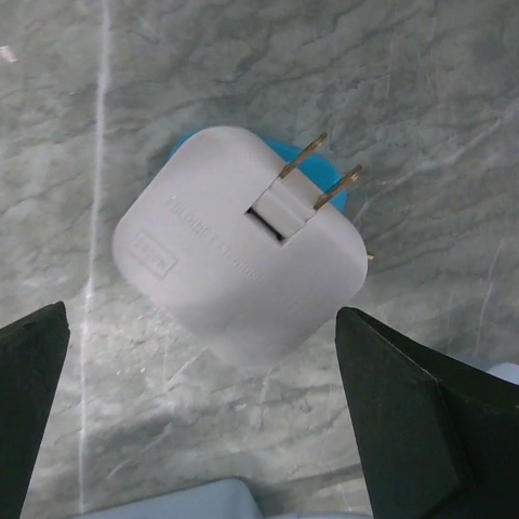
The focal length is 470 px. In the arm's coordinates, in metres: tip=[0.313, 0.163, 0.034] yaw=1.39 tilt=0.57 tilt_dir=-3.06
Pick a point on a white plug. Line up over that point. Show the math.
White plug: at (239, 249)
Spot straight below the gripper: (202, 316)
Offset right in the picture ~ 0.013 m
Offset up in the picture ~ 0.025 m
Picture right, in the arm's axes = (cos(yaw), sin(yaw)) = (cos(1.39), sin(1.39)) = (0.180, 0.984)
Picture up, in the arm's axes = (-sin(yaw), cos(yaw)) = (-0.984, 0.180)
Move = offset right * picture right + offset up * picture up = 0.013 * (0.180, 0.984) + 0.025 * (-0.984, 0.180) = (-0.022, 0.017) m
Goal = tip + move = (0.313, 0.163) + (-0.022, 0.017) = (0.291, 0.180) m
Distance to move = sqrt((-0.022)**2 + 0.017**2) = 0.028 m
Already lined up (within 0.02 m)? 0.028 >= 0.02, so no
